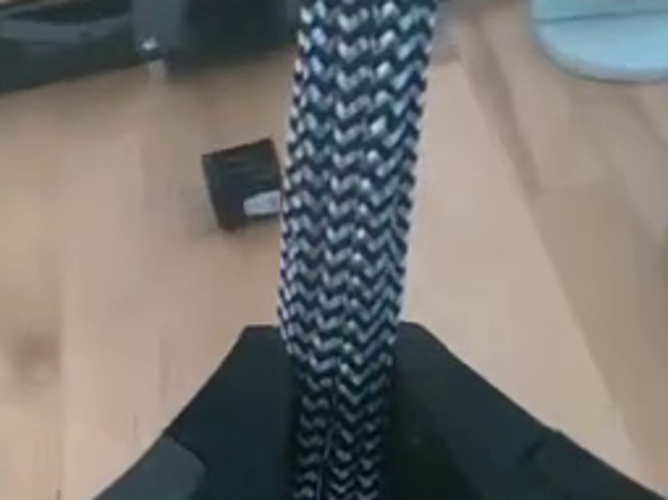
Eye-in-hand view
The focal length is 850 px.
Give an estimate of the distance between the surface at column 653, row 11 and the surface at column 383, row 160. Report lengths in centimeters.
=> 45.8cm.
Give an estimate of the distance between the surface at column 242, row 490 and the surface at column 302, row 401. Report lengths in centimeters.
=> 2.6cm.
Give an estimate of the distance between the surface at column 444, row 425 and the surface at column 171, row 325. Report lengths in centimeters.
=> 33.7cm.
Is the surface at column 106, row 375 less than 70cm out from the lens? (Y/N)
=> Y.
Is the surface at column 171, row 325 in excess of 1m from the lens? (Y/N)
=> N.
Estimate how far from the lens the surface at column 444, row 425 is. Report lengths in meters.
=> 0.081m.
